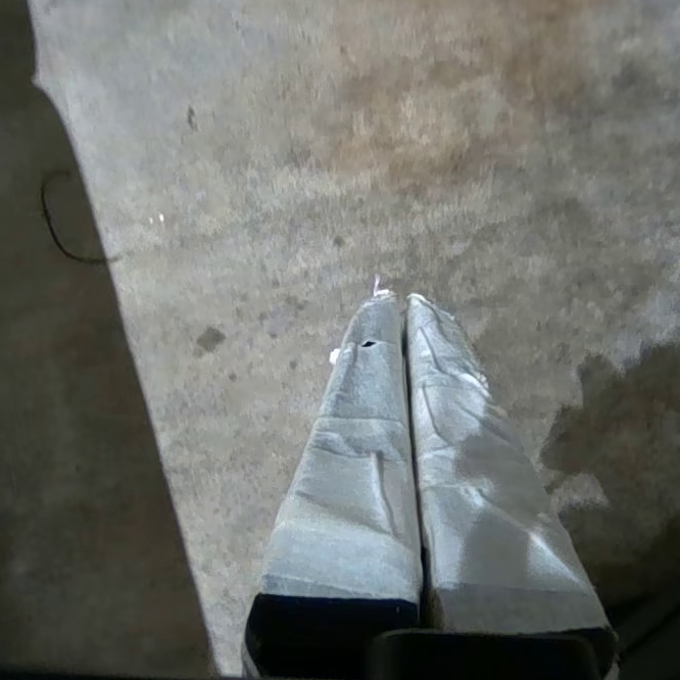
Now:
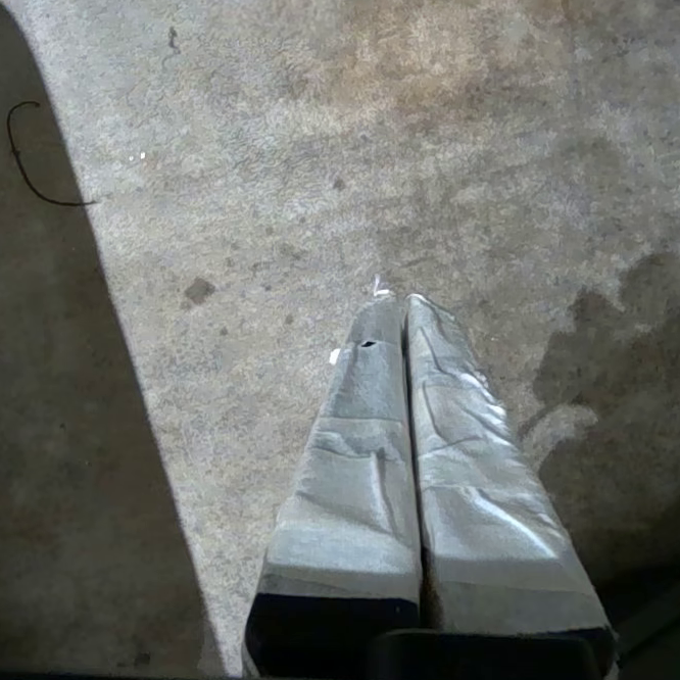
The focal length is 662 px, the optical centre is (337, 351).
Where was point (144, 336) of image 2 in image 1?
[158, 381]
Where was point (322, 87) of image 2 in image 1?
[322, 156]
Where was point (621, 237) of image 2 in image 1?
[595, 286]
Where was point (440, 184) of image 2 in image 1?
[430, 240]
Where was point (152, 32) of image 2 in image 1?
[173, 111]
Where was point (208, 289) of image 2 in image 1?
[219, 337]
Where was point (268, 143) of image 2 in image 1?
[274, 205]
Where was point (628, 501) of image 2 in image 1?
[617, 535]
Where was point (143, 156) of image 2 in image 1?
[162, 218]
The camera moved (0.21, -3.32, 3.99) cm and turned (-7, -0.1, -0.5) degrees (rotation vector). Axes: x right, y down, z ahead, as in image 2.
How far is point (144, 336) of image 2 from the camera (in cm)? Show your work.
Same point in image 1: (158, 381)
Lens distortion: small
Without the rotation = (158, 381) rotated by (7, 0.1, 0.5) degrees = (159, 298)
Parallax in y = 298 - 336 = -38 px
Pixels from centre = 298 - 351 = -53 px
Depth = (focal length * move down - pixels from centre * move ahead) / parallax = (662 * (-3.32) - (-53) * 3.99) / (-38) = (-2197.84 - (-211.47)) / (-38) = -1986.37 / (-38) = 52.3 cm
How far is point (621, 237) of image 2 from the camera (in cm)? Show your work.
Same point in image 1: (595, 286)
Lens distortion: small
Without the rotation = (595, 286) rotated by (7, 0.1, 0.5) degrees = (602, 205)
Parallax in y = 205 - 237 = -32 px
Pixels from centre = 205 - 351 = -146 px
Depth = (focal length * move down - pixels from centre * move ahead) / parallax = (662 * (-3.32) - (-146) * 3.99) / (-32) = (-2197.84 - (-582.54)) / (-32) = -1615.3 / (-32) = 50.5 cm
